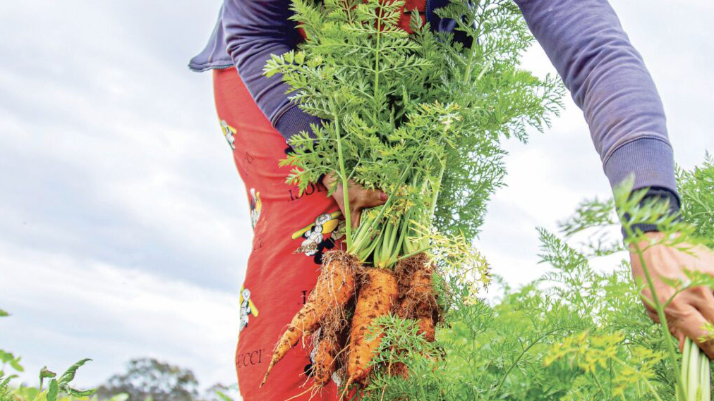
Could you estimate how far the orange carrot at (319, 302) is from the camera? About 0.962m.
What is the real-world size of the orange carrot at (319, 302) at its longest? About 0.170m.
